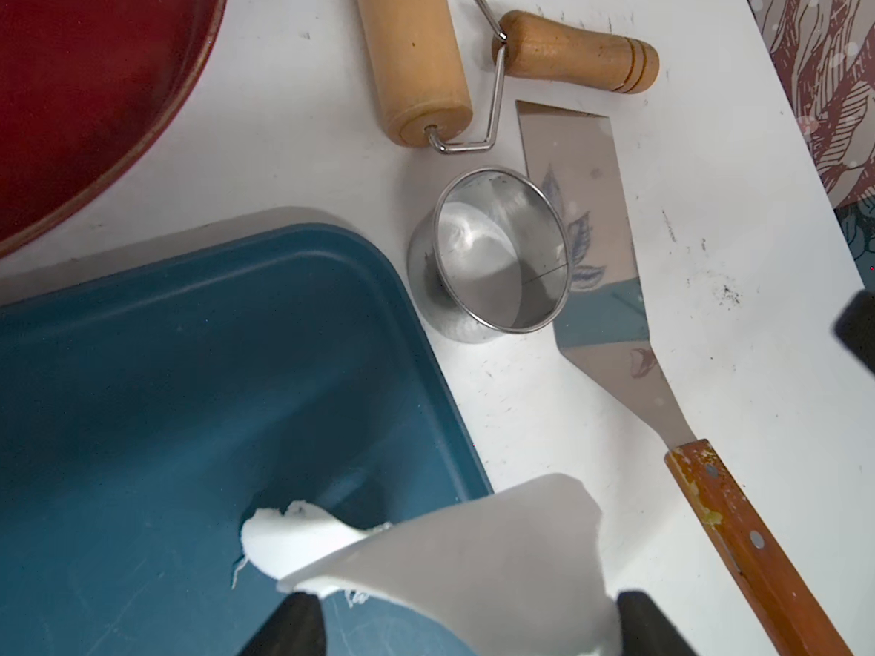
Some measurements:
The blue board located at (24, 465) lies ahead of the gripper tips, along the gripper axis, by 5.3 cm.
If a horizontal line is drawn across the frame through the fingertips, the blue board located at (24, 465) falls above it.
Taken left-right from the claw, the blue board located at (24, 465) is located 13.3 cm left.
